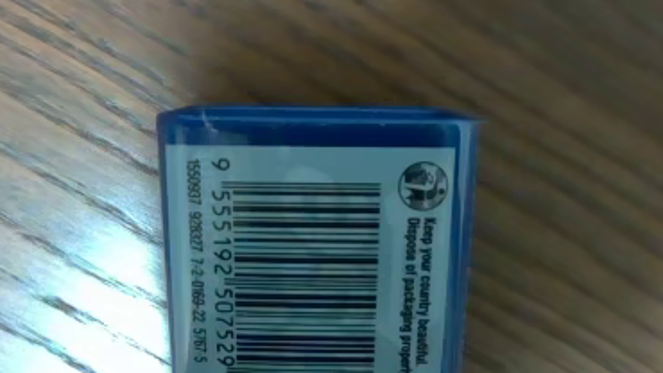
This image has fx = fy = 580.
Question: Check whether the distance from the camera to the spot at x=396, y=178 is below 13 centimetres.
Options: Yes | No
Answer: Yes

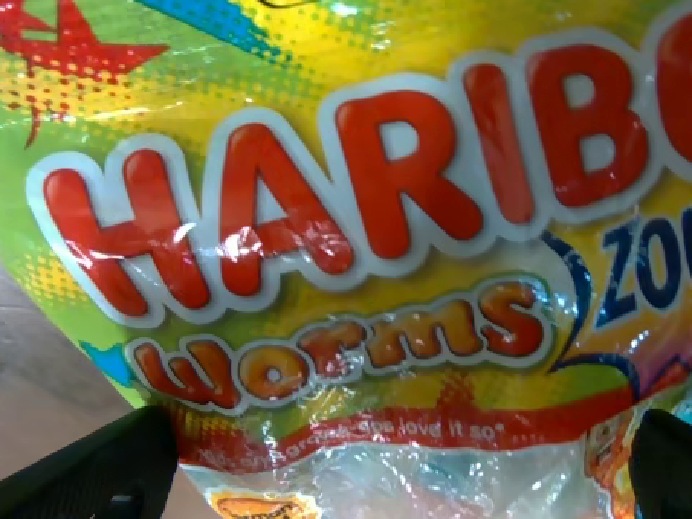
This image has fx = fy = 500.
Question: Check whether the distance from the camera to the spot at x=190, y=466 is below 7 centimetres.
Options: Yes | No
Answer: No

